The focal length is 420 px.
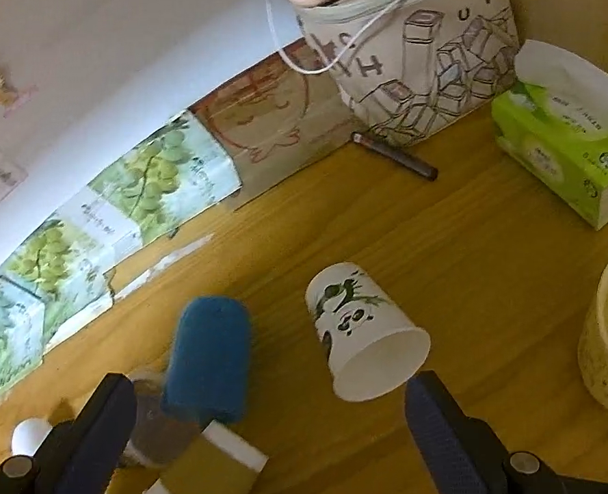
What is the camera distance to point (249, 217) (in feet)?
1.50

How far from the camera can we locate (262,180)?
477mm

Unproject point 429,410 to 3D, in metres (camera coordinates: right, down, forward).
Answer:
(0.032, 0.041, 0.098)

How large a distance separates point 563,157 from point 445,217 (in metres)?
0.12

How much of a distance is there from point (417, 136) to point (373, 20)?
144mm

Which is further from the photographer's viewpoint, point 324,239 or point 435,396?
point 324,239

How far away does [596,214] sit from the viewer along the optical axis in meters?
0.27

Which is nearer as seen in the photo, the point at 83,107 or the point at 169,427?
the point at 169,427

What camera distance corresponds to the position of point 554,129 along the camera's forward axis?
275 millimetres

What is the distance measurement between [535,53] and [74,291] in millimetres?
609

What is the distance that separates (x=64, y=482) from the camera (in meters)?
0.06

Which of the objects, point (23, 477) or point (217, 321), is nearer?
point (23, 477)

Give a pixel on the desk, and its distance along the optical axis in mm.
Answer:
[471,248], 329 mm

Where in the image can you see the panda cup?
[362, 329]

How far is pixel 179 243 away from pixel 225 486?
302mm

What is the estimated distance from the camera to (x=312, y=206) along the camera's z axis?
16.88 inches

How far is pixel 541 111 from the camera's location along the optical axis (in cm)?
28.8

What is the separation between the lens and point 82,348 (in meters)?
0.46

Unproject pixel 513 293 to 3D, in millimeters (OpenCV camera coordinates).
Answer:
(161, 34, 294)
